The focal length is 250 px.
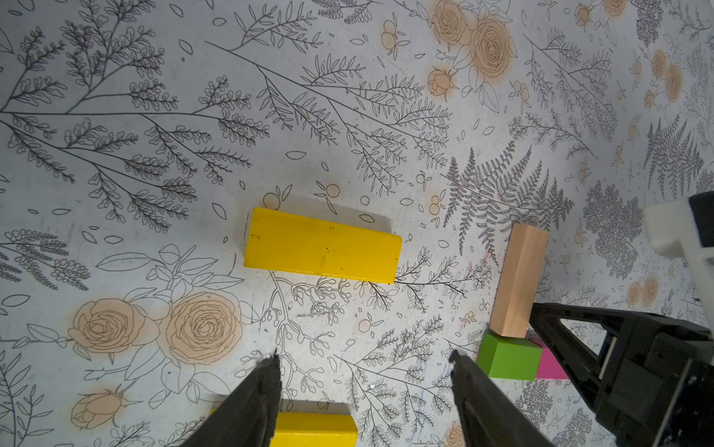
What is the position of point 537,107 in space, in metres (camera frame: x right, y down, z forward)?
(0.150, -0.093, 0.214)

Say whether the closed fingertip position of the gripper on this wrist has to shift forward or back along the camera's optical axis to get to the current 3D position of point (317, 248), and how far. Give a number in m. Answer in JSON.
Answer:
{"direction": "forward", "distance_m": 0.045}

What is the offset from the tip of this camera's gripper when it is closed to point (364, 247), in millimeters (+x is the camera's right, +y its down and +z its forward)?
(2, -37, 56)

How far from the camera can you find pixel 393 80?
0.536ft

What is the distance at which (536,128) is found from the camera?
0.707 feet

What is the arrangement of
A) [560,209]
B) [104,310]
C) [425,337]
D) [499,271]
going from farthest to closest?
[560,209] → [499,271] → [425,337] → [104,310]

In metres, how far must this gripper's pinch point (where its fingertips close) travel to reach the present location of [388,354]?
0.096

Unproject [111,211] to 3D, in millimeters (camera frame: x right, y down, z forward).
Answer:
(-117, -6, 118)

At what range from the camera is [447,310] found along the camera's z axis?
0.650ft

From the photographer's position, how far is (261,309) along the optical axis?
0.147 m

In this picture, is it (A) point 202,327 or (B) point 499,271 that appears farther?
(B) point 499,271

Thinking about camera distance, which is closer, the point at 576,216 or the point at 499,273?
the point at 499,273

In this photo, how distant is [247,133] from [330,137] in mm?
46

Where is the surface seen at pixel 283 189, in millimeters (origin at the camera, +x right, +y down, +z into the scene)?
(-44, -19, 145)

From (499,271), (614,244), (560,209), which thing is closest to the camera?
(499,271)

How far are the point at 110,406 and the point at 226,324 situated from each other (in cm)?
6.1

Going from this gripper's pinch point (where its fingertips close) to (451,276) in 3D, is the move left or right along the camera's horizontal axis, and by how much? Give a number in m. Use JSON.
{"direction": "right", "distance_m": 0.071}

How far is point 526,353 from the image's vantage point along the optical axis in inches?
8.45

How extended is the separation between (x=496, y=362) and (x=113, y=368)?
24.8 centimetres

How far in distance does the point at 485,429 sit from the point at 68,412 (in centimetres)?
18.2

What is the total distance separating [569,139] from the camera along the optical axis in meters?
0.233

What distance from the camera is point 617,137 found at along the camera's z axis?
26.0 cm

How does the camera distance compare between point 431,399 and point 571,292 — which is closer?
point 431,399

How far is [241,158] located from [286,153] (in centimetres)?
2.4

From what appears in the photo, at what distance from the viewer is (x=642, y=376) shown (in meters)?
0.148

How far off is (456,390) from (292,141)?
13.6 cm

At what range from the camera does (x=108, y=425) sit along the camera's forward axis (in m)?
0.125
